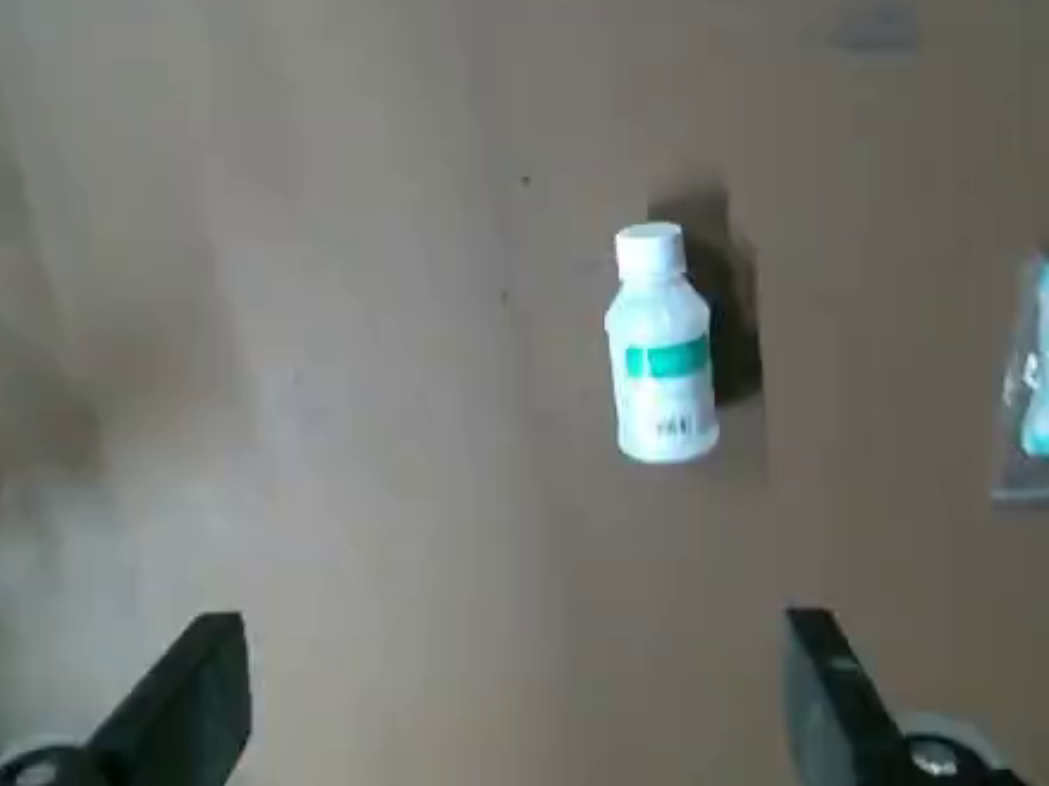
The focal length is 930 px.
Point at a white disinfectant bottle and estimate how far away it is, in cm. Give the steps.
Pixel: (658, 316)
Opposite edges: (649, 223), (668, 461)
Apparent span = √((668 - 649)² + (461 - 223)²) = 239 px
Actual span ≈ 10.3 cm
Distance from the camera = focal length × actual span / apparent span = 930 × 10.3 / 239 = 40.1 cm
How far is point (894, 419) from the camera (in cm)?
43.0
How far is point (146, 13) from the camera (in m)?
0.41
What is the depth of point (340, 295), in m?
0.44
